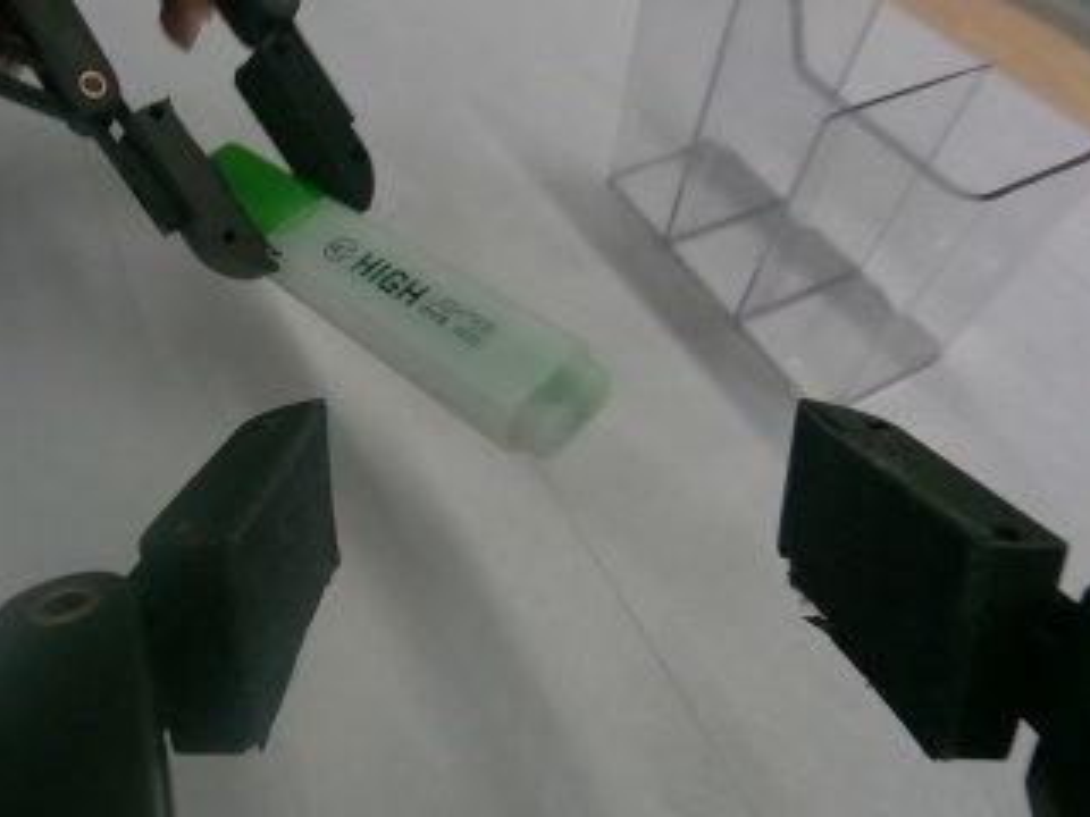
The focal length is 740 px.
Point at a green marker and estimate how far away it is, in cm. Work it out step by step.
Pixel: (485, 355)
Opposite edges: (367, 349), (423, 255)
Span in the image = sqrt((423 - 367)**2 + (349 - 255)**2) = 109 px
True span ~ 2.3 cm
Depth = focal length * true span / span in the image = 740 * 2.3 / 109 = 15.6 cm
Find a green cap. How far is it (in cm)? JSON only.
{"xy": [281, 199], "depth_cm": 17.1}
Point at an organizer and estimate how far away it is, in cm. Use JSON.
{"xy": [866, 141], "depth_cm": 17.5}
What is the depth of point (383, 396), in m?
0.232
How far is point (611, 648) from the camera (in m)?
0.190
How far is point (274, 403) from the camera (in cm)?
22.8
